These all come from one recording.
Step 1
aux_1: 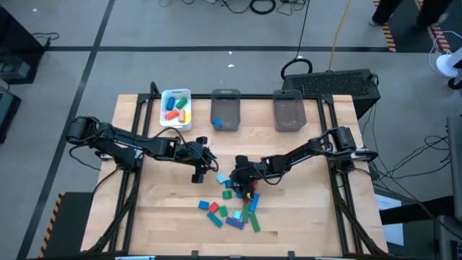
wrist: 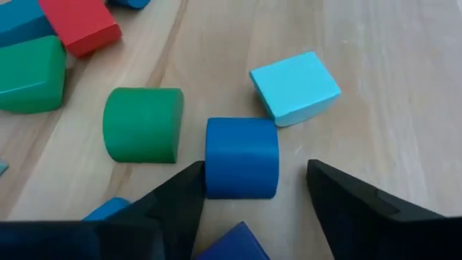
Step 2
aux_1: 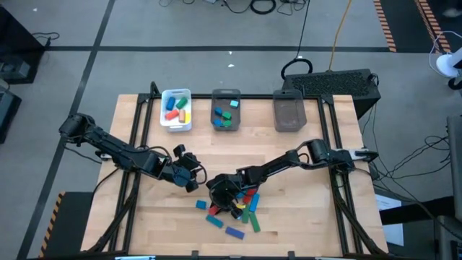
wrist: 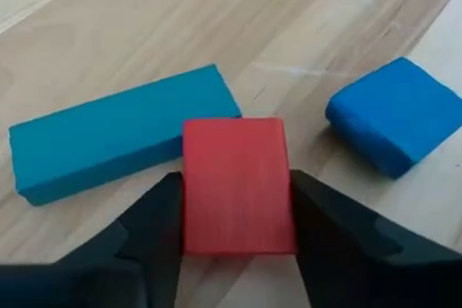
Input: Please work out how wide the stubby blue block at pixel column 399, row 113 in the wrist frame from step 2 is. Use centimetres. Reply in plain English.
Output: Around 3.5 cm across.
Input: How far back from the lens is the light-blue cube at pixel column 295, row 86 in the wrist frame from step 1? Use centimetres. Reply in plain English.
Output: Approximately 11.0 cm.
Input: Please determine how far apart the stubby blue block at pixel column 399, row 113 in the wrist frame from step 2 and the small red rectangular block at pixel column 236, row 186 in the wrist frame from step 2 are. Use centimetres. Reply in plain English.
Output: roughly 5.5 cm
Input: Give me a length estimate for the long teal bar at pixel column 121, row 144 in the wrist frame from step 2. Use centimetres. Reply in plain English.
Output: About 7.2 cm, I think.
